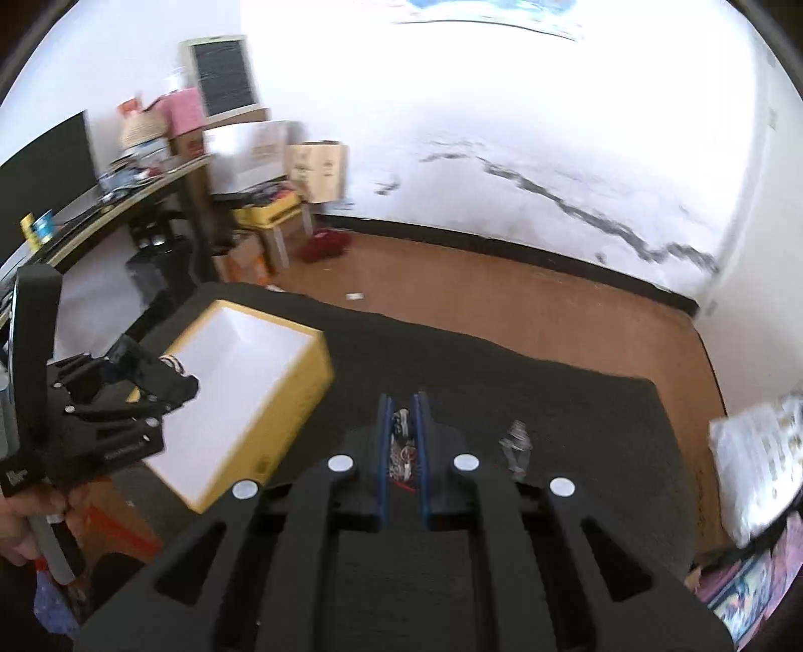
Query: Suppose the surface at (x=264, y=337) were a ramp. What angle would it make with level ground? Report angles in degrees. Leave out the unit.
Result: 88
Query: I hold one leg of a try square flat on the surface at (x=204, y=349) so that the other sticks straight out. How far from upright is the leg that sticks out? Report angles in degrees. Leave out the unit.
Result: 90
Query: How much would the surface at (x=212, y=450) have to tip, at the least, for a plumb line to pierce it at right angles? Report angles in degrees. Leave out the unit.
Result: 1
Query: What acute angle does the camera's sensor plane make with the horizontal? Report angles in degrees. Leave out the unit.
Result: 46
